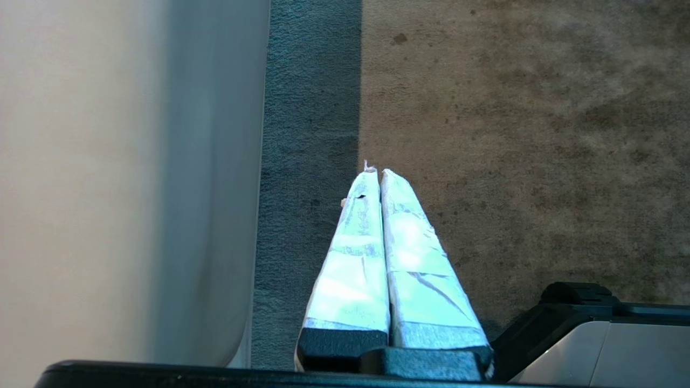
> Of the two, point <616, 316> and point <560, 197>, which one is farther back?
point <560, 197>
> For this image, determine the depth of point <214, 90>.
252 millimeters
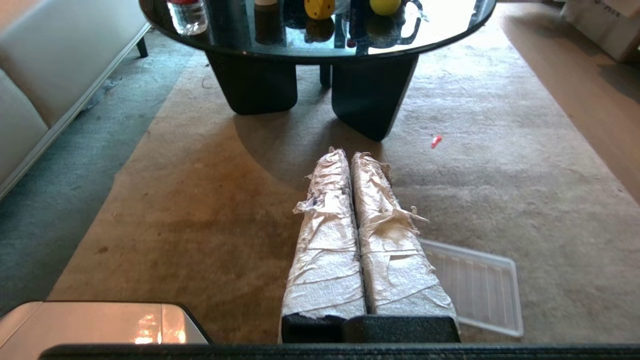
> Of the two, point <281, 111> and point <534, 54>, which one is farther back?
point <534, 54>
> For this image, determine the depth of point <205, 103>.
1234 millimeters
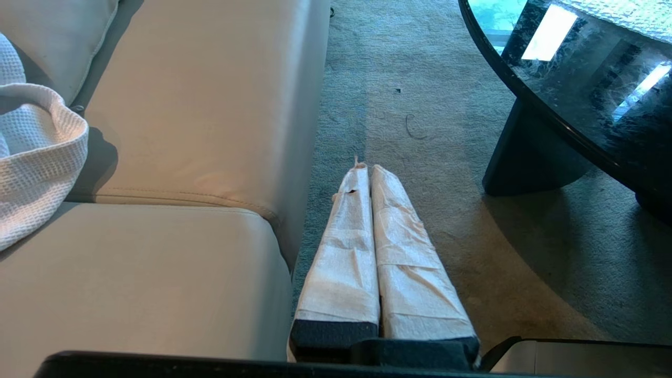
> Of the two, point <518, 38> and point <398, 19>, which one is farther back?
point <398, 19>
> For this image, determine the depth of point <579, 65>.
432 millimeters
